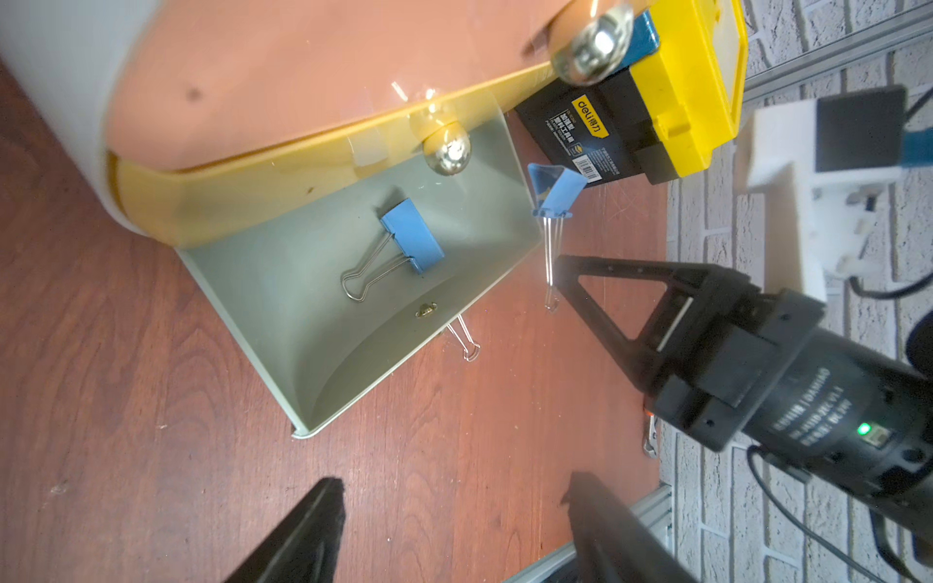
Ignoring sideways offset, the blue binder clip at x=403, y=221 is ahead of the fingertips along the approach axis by 19.1 centimeters.
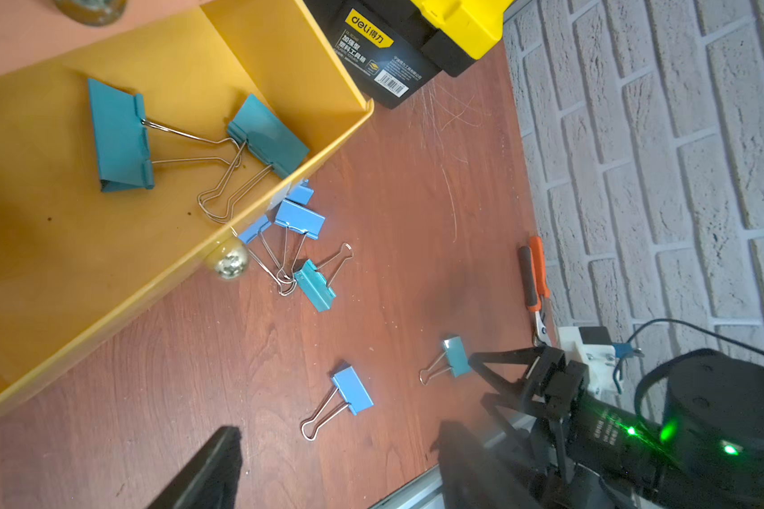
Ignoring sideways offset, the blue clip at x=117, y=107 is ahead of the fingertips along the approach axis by 12.2 centimeters.
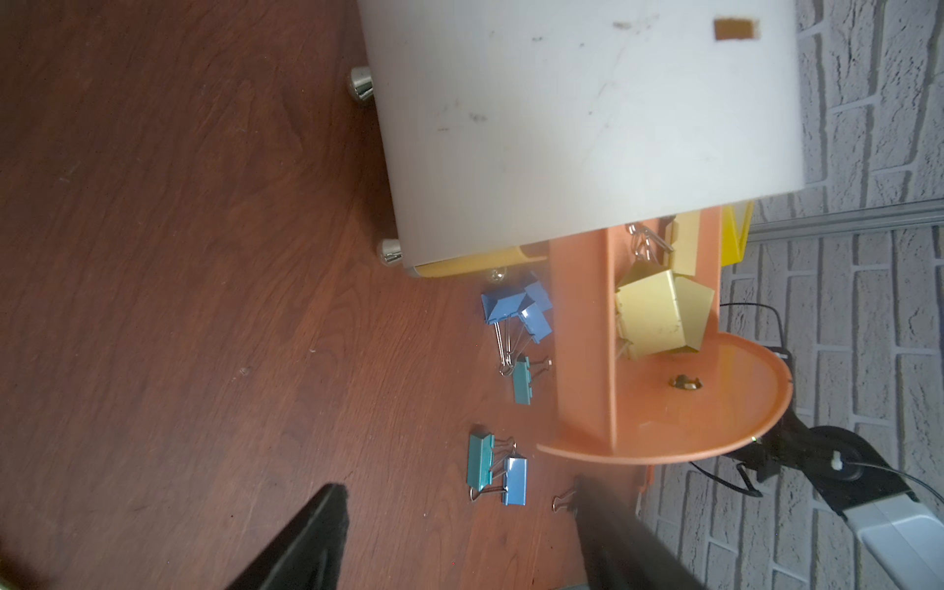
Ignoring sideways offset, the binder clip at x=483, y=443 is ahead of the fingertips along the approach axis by 18.8 centimeters.
